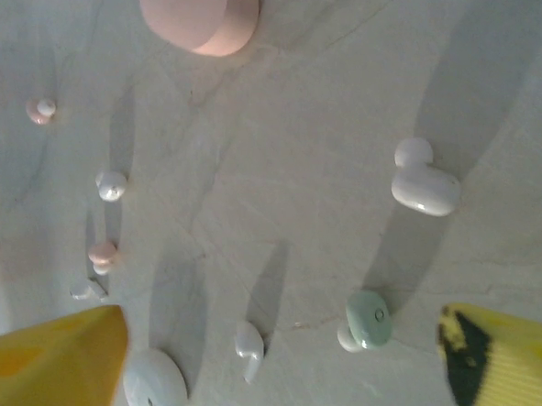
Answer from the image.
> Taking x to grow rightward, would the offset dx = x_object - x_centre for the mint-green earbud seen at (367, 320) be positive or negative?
Positive
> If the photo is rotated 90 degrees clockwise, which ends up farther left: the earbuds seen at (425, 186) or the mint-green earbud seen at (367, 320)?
The mint-green earbud
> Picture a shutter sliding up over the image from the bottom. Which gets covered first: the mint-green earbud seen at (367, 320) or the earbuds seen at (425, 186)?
The mint-green earbud
